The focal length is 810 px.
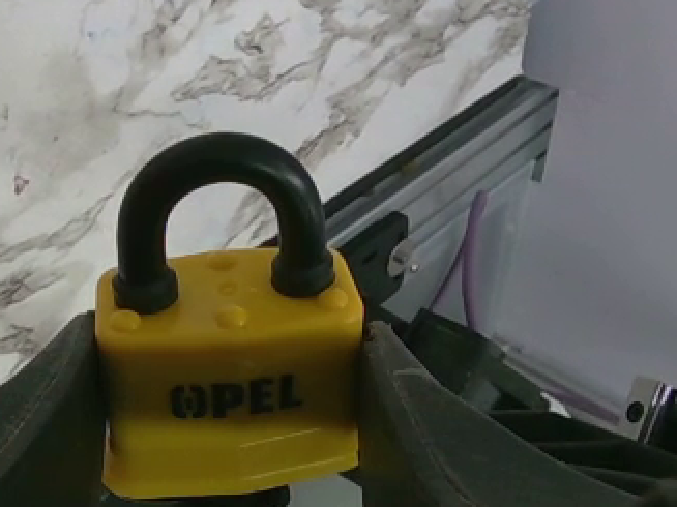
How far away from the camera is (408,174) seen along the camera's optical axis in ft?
1.841

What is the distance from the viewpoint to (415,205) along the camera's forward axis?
0.581 meters

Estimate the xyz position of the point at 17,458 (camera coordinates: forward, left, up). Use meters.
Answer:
(0.084, 0.034, -0.022)

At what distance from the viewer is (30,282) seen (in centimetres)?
33.6

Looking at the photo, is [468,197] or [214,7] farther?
[468,197]

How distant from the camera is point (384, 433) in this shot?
10.4 cm

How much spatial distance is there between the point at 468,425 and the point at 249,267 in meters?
0.057

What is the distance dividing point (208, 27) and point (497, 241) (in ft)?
1.469

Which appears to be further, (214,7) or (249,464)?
(214,7)

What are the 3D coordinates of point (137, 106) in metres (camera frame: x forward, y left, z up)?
(0.341, 0.086, 0.063)

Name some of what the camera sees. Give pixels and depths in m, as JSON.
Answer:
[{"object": "black shackle", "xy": [222, 207], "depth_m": 0.417}, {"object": "yellow padlock", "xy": [228, 369], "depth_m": 0.129}]

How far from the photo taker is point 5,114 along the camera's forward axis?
0.290 m

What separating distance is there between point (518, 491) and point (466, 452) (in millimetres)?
14

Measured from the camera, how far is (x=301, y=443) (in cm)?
14.0

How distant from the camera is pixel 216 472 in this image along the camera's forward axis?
0.455 feet

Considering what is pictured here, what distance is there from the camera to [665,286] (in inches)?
27.89

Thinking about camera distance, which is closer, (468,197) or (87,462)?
(87,462)

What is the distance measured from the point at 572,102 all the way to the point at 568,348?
0.256 metres
